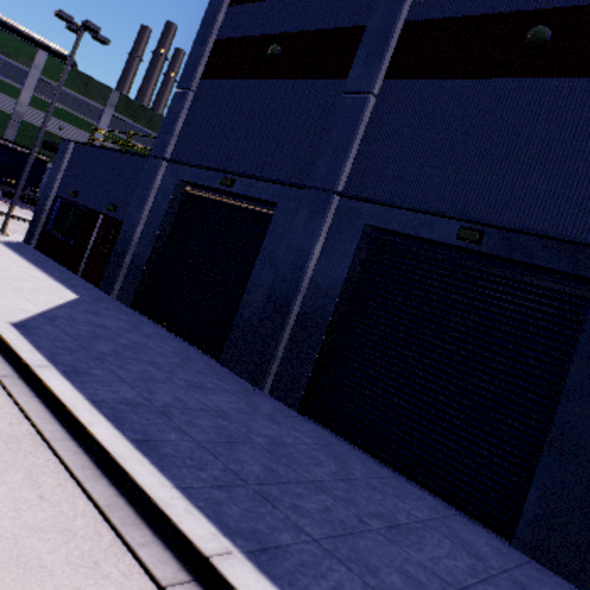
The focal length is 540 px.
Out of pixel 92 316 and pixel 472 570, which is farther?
pixel 92 316

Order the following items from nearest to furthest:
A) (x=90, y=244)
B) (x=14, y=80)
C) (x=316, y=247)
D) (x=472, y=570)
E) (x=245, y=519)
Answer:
(x=245, y=519)
(x=472, y=570)
(x=316, y=247)
(x=90, y=244)
(x=14, y=80)

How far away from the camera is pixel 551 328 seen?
9.18 meters

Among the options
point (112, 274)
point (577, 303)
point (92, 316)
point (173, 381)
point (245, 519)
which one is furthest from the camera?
point (112, 274)

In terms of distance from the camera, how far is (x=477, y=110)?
1063cm

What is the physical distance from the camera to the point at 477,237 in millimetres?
9921

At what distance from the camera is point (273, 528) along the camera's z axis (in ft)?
20.9

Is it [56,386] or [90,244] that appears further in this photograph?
[90,244]

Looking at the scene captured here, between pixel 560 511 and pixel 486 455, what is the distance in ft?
4.90

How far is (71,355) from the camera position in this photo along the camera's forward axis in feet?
33.2

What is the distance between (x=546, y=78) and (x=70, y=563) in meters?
10.5

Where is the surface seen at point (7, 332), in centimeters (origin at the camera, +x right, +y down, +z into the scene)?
(-516, 62, 1006)

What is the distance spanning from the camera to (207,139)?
16.9 meters

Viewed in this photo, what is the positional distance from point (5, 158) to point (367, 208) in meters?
47.3

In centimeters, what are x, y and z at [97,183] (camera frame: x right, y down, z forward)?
(-774, -448, 2135)

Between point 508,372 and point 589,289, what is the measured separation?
197cm

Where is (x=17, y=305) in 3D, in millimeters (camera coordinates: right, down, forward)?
(-6191, 168, 12455)

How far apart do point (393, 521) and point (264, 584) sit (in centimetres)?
315

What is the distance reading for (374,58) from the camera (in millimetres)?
12557

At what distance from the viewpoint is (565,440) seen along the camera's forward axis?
8421mm

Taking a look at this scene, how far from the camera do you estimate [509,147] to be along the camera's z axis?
999 cm

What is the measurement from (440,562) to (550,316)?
4515 mm

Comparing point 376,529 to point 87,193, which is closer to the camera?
point 376,529
